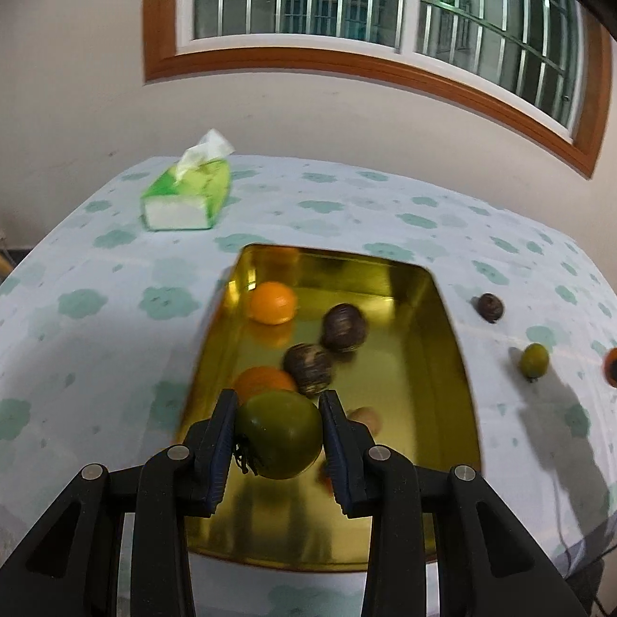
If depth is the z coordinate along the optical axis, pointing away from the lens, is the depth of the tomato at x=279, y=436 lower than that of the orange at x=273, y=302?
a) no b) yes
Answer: b
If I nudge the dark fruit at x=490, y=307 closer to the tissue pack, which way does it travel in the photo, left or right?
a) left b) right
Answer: a
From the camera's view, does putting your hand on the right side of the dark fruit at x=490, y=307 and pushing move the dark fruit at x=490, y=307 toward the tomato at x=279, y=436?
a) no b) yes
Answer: b
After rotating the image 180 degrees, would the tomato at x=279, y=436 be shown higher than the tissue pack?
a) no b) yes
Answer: b
